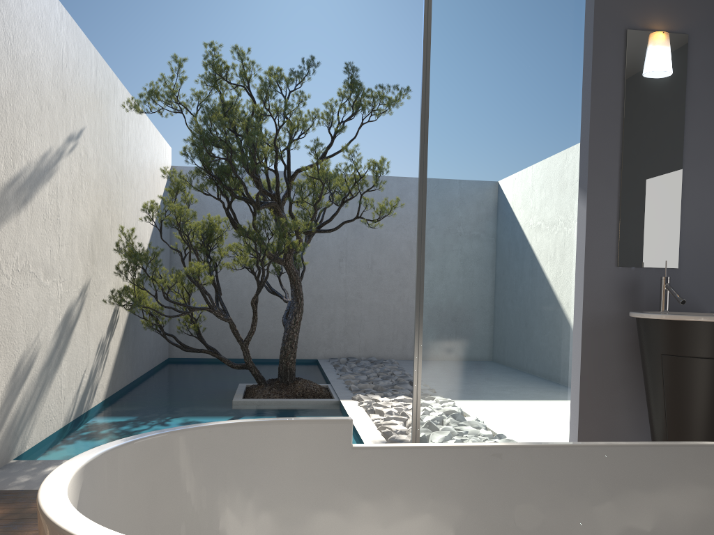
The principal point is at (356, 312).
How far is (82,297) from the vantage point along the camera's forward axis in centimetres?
490

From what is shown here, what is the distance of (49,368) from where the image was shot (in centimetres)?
420

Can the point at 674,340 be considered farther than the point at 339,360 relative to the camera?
No

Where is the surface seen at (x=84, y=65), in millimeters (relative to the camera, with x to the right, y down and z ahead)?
(-2136, -1940, 4838)

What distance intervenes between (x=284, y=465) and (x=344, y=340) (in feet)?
25.0

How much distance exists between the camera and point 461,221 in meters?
3.36

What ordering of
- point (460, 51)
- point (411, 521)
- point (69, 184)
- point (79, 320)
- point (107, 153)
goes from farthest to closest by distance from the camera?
point (107, 153), point (79, 320), point (69, 184), point (460, 51), point (411, 521)

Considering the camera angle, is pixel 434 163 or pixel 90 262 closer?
pixel 434 163

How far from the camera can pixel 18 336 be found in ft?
12.1

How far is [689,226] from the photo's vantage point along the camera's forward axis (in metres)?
3.40

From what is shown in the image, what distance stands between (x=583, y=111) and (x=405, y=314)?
607 cm

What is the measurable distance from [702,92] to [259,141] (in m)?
3.29

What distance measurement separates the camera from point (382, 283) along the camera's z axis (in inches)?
364

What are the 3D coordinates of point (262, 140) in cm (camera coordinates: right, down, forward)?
(-80, -146, 525)

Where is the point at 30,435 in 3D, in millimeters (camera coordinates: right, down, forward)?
(-2067, 782, 3902)

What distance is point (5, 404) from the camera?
11.6ft

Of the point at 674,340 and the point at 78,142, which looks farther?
the point at 78,142

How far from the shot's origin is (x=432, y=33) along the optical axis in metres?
3.29

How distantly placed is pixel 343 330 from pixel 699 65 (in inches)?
252

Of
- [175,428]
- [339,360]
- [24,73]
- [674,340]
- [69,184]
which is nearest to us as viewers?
[175,428]

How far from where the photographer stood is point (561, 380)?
3464 millimetres

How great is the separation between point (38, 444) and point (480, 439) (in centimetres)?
284

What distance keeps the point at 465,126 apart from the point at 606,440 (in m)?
1.89
